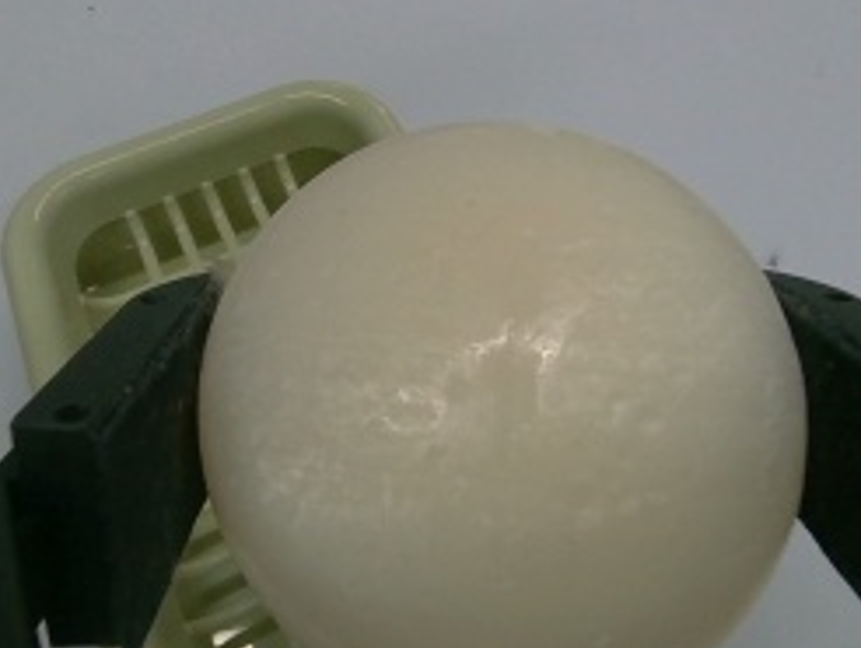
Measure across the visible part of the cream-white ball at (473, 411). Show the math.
True size ≈ 6.2 cm
Edge pixels: (201, 411), (803, 411)
Size in pixels = 803 - 201 = 602 px
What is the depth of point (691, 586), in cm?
7.0
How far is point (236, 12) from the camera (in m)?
0.227
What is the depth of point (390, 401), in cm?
7.1
